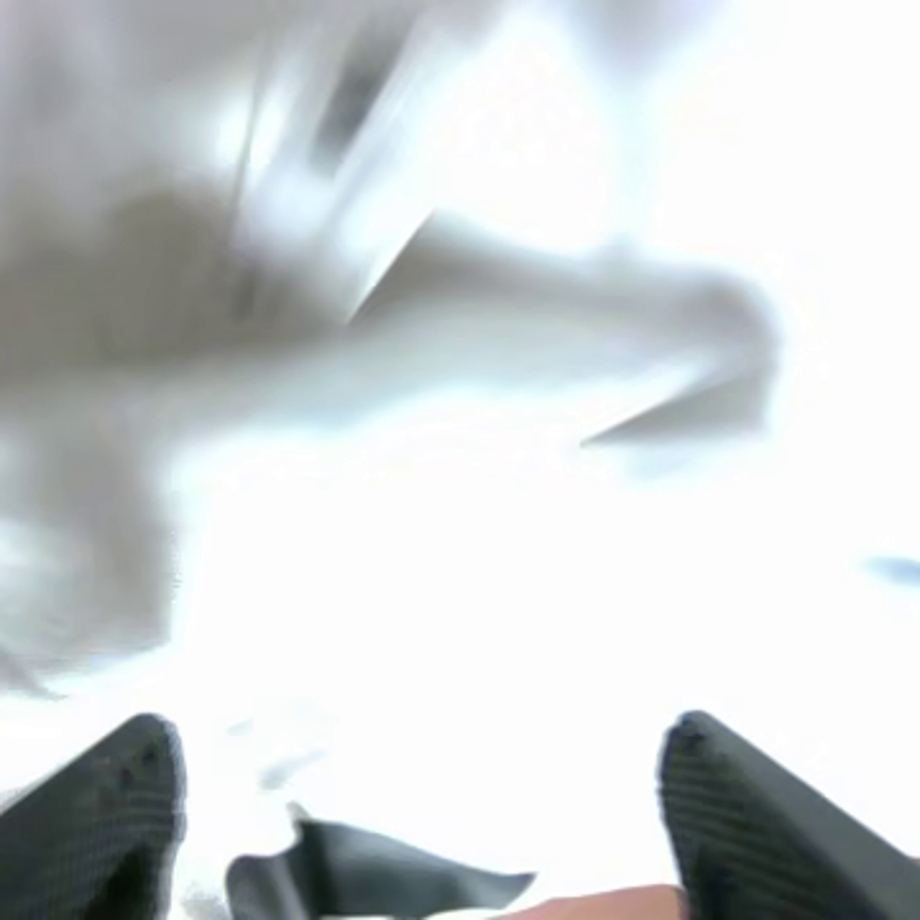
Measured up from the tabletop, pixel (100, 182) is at 0 mm.
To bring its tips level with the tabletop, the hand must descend 64 mm.
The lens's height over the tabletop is 126 mm.
